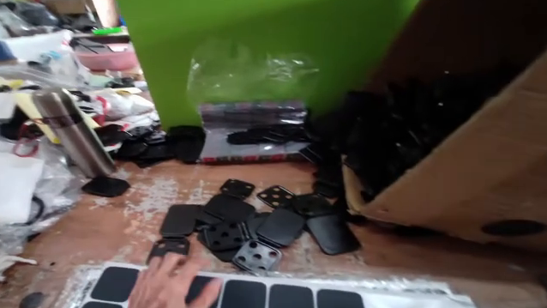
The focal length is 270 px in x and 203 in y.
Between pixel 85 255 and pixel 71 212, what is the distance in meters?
0.139

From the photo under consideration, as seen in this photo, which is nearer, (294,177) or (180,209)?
(180,209)

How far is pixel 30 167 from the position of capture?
1.513 ft

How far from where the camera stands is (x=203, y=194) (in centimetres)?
49.6

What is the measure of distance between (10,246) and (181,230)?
273mm

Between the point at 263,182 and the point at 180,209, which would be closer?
the point at 180,209

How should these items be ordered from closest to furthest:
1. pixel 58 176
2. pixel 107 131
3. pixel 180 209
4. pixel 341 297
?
1. pixel 341 297
2. pixel 180 209
3. pixel 58 176
4. pixel 107 131

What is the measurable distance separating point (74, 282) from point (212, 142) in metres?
0.430

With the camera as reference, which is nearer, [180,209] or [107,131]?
[180,209]

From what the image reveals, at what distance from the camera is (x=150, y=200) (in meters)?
0.477

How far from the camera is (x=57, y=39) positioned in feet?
4.124

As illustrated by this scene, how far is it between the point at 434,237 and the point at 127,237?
0.475 metres

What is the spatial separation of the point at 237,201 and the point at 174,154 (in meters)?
0.232

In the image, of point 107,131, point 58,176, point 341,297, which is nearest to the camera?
point 341,297

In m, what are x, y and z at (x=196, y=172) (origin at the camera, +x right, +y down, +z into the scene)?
(-0.169, 0.052, 0.566)

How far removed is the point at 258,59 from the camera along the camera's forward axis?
0.578 m

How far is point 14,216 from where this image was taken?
0.370m

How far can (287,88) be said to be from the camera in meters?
0.611

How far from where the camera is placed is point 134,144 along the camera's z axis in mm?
631

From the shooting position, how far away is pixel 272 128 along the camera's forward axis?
2.088ft

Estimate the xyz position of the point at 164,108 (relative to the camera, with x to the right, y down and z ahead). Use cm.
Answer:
(-26.1, -14.6, 63.0)

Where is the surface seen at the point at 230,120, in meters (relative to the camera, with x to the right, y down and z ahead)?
(-0.104, -0.104, 0.637)

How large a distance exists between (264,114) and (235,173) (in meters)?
0.195
